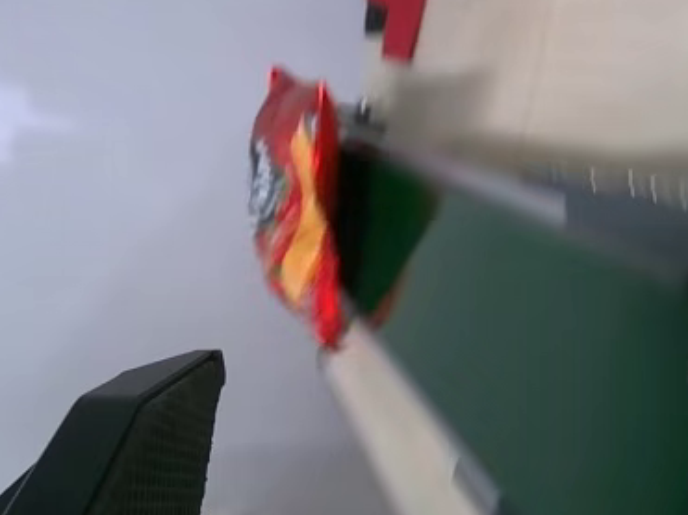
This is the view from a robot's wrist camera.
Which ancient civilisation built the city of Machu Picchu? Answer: Machu Picchu was built by the Inca.
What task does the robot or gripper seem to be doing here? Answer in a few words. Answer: Handling a snack packet, perhaps picking or placing it
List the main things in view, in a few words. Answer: Shiny packet, black gripper part, dark green panel, pale surfaces
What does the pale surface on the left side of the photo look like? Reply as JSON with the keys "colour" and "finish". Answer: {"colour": "pale grey", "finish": "plain and smooth"}
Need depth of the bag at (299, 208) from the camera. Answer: 0.416 m
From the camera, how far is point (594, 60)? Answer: 0.321 m
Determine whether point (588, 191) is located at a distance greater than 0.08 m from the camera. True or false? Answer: True
